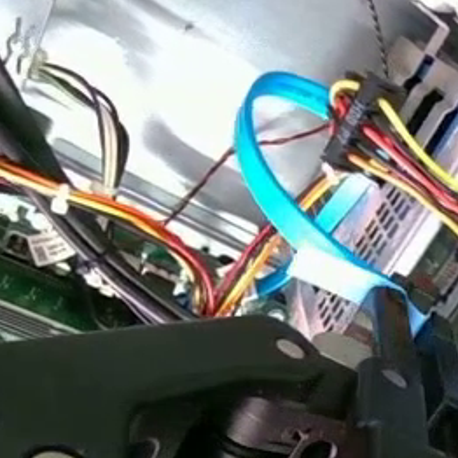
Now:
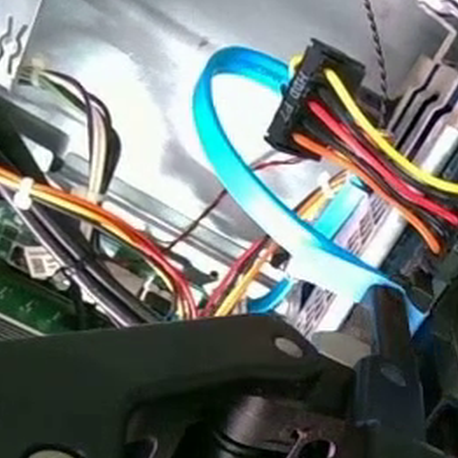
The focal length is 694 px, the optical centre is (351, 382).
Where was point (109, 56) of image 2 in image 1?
[94, 41]
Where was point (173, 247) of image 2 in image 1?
[164, 225]
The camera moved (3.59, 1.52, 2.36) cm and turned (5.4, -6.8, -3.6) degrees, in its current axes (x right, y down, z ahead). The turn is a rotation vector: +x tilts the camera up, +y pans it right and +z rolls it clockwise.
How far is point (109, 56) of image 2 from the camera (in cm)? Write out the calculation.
Same point in image 1: (94, 41)
Lens distortion: too large to triangulate
Estimated depth ≈ 27.8 cm
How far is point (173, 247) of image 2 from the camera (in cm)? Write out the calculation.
Same point in image 1: (164, 225)
Lens distortion: small
Corrected for the turn = (164, 225) rotated by (-5.4, 6.8, 3.6) degrees = (260, 287)
Parallax in x = 260 - 173 = 87 px
Pixels from centre = 260 - 351 = -91 px
Depth = (focal length · move right - pixels from centre · move ahead) / parallax = (694 · 3.59 - (-91) · 2.36) / 87 = (2491.46 - (-214.76)) / 87 = 2706.22 / 87 = 31.1 cm
